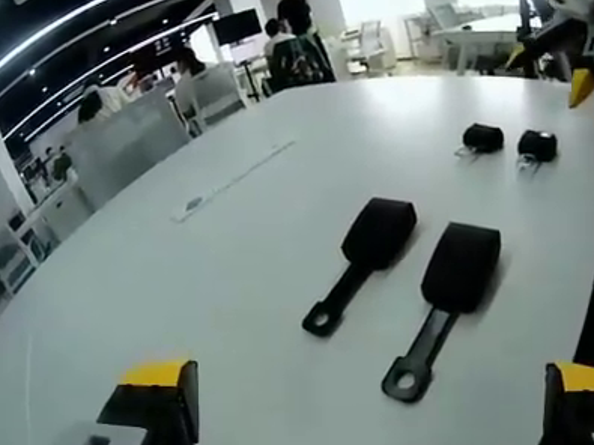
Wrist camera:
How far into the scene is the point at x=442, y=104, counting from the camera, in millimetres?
546
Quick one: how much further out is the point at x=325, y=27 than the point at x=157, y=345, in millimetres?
4356
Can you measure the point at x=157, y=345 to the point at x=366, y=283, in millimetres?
238
